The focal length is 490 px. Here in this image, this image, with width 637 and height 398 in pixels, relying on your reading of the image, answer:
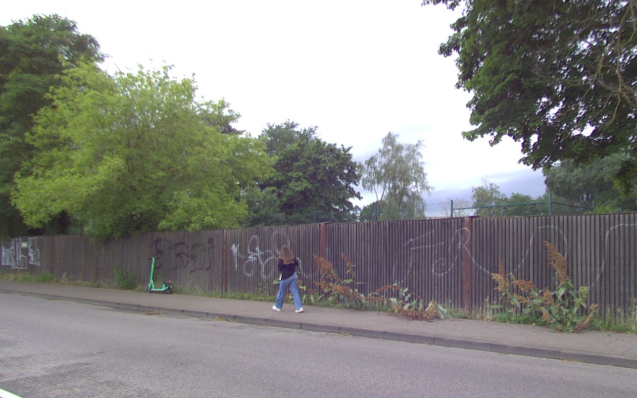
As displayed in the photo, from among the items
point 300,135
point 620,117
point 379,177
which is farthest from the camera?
point 379,177

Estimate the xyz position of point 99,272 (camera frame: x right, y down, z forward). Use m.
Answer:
(-8.74, 2.89, 20.40)

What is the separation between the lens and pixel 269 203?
57.1 metres

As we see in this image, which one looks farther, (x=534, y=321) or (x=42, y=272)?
(x=42, y=272)

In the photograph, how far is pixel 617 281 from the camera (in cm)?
840

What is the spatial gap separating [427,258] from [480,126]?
8.48m

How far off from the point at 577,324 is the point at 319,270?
612 cm

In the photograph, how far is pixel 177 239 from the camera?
673 inches

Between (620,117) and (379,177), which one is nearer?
(620,117)

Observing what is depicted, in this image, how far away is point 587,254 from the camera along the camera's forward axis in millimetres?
8727

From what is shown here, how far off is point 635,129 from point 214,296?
14005 mm

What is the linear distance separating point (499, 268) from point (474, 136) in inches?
280

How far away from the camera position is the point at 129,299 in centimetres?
1554

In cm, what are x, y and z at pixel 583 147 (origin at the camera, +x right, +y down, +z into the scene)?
(830, -158, 1496)

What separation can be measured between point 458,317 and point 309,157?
57.1 metres

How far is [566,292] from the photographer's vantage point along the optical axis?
336 inches

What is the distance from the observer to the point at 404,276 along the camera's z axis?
36.8 feet

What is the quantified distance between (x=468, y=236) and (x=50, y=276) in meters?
19.1

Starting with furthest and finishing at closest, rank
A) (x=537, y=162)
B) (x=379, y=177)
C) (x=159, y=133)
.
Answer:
(x=379, y=177) > (x=159, y=133) > (x=537, y=162)

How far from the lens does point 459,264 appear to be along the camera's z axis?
1034 cm

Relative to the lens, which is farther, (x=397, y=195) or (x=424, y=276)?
(x=397, y=195)

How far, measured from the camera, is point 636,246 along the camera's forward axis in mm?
8223

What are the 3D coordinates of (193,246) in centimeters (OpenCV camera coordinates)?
(-404, 154, 1644)
